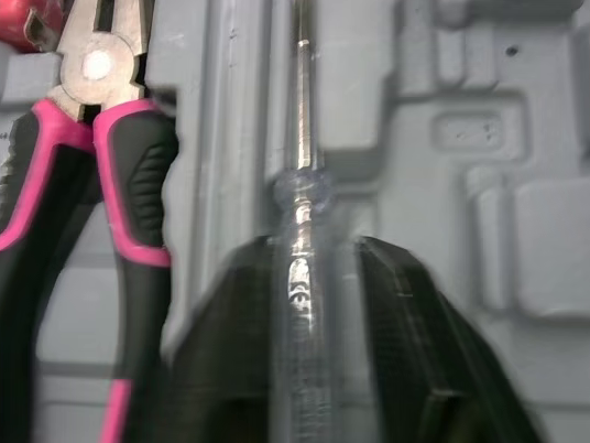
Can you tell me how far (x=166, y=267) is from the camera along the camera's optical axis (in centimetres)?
10.8

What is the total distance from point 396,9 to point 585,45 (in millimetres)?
49

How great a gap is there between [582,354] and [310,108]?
8.9 centimetres

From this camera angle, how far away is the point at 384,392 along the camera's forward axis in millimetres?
79

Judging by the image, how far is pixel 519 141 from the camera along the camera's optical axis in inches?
4.29

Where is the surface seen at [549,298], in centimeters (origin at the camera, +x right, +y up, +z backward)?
(5.7, -1.7, -9.4)

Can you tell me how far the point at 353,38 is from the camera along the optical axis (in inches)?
4.27

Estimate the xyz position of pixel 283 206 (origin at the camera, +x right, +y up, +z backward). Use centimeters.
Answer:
(-0.3, 0.4, -10.4)

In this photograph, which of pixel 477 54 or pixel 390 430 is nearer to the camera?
pixel 390 430

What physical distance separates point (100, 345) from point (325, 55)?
102mm

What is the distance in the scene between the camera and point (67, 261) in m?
0.125

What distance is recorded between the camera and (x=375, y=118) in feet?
0.345

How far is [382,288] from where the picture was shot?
0.264ft

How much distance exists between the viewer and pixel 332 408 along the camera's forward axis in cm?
9.3

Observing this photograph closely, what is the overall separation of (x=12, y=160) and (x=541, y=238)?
136 mm

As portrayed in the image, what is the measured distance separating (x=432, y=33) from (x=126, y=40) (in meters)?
0.084

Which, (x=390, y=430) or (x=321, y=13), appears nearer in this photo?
(x=390, y=430)

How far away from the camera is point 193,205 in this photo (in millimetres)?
107

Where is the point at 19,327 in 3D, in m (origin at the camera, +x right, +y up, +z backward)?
(-0.074, -0.028, -0.114)

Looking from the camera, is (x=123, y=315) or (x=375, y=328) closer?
(x=375, y=328)

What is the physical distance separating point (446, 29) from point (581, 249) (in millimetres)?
66
